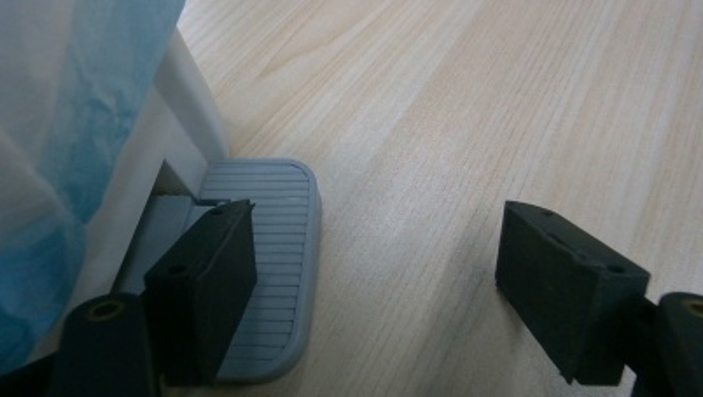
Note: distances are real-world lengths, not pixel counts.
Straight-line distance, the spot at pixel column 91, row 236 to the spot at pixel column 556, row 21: 19.1 centimeters.
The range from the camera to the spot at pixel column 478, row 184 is 12.8 centimeters.
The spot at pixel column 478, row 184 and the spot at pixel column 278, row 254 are 6.9 centimeters apart.
